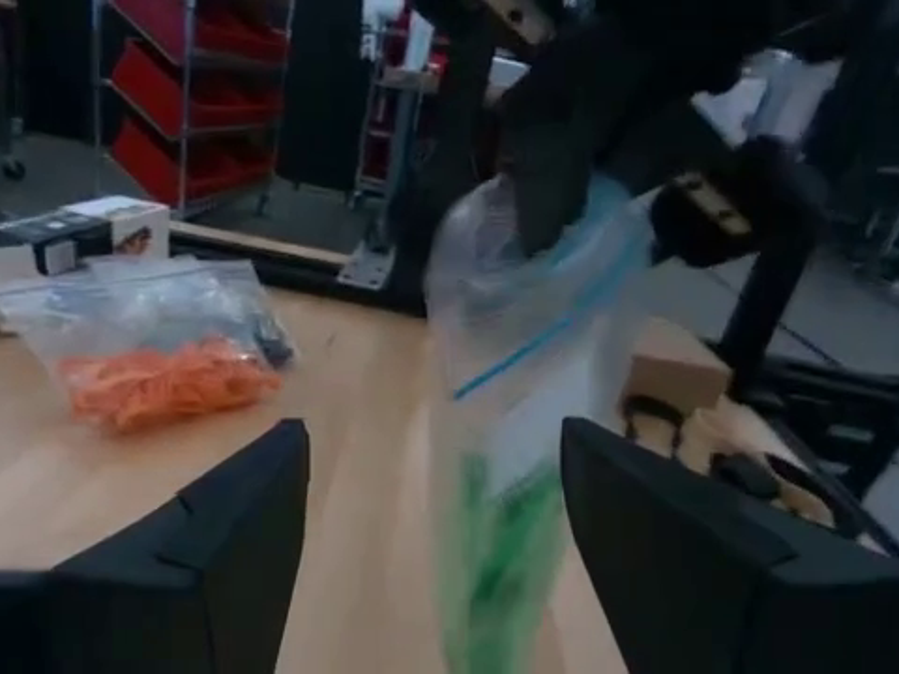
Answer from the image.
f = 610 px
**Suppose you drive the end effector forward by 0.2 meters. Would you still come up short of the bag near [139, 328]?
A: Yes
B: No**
A: Yes

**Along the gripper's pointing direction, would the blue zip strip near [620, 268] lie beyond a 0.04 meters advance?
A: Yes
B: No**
A: Yes

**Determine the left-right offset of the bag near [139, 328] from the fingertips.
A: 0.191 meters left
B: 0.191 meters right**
A: 0.191 meters left

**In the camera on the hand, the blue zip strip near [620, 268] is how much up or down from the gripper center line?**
0.010 meters up

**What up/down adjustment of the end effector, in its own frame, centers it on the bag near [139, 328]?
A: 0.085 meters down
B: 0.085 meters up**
A: 0.085 meters down

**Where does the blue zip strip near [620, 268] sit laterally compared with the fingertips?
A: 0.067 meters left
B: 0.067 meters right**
B: 0.067 meters right

